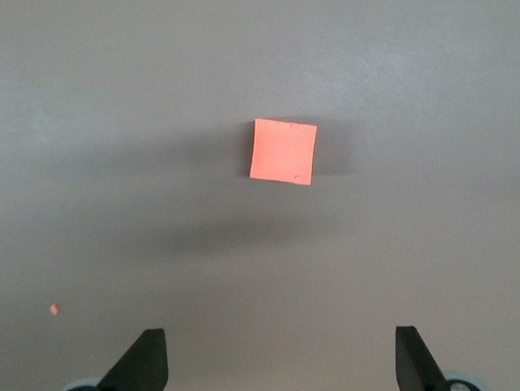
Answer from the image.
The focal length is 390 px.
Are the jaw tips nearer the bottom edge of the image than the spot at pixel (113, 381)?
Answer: No.
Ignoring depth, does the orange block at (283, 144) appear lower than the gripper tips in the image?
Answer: No.
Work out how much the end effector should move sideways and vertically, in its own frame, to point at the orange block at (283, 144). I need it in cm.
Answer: The alignment correction needed for the orange block at (283, 144) in gripper coordinates is 1.2 centimeters left and 8.0 centimeters up.
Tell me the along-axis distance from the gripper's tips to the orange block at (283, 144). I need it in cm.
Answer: In the pointing direction, the distance still to close between the jaws and the orange block at (283, 144) is 25.0 centimeters.
